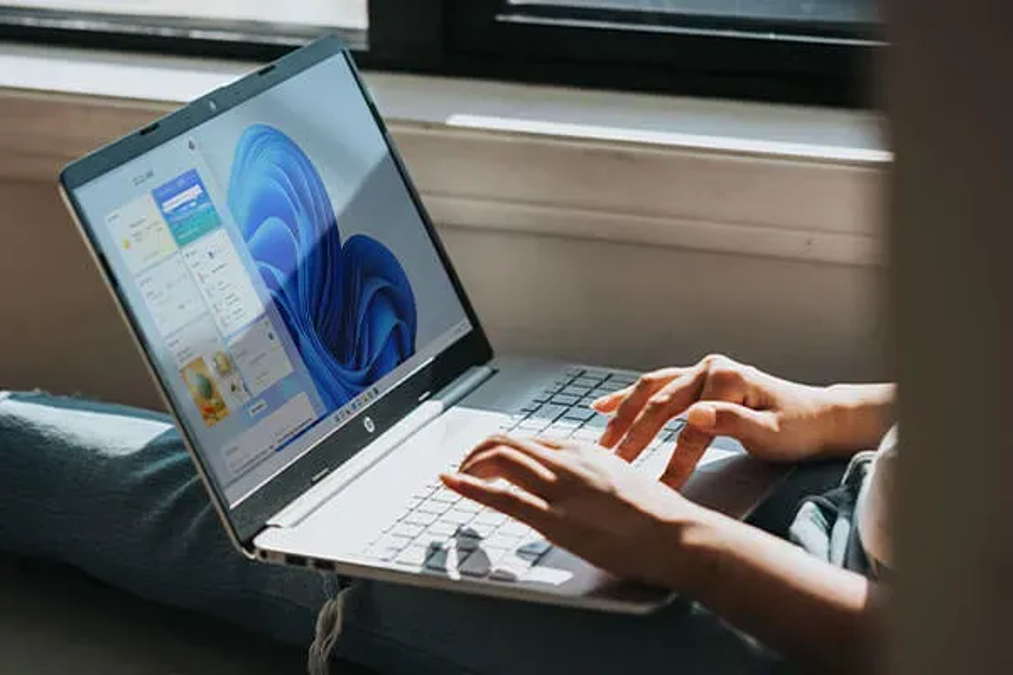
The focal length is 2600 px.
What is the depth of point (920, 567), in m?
0.82
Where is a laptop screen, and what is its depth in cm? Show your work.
Pixel: (274, 272)
Edge pixels: (267, 90), (284, 464)
Span in pixels = sqrt((284 - 267)^2 + (464 - 90)^2) = 374 px
Actual span ≈ 20.5 cm
Distance = focal length * actual span / span in pixels = 2600 * 20.5 / 374 = 142.5 cm
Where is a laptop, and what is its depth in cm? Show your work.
Pixel: (338, 341)
Edge pixels: (135, 134), (606, 610)
Span in pixels = sqrt((606 - 135)^2 + (610 - 134)^2) = 670 px
Actual span ≈ 36.4 cm
Distance = focal length * actual span / span in pixels = 2600 * 36.4 / 670 = 141.3 cm
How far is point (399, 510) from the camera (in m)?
1.37
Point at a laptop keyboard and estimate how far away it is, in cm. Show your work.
Pixel: (490, 530)
Edge pixels: (406, 567), (632, 375)
Span in pixels = sqrt((632 - 406)^2 + (567 - 375)^2) = 297 px
Actual span ≈ 15.4 cm
Distance = focal length * actual span / span in pixels = 2600 * 15.4 / 297 = 134.8 cm
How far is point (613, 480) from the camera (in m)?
1.28
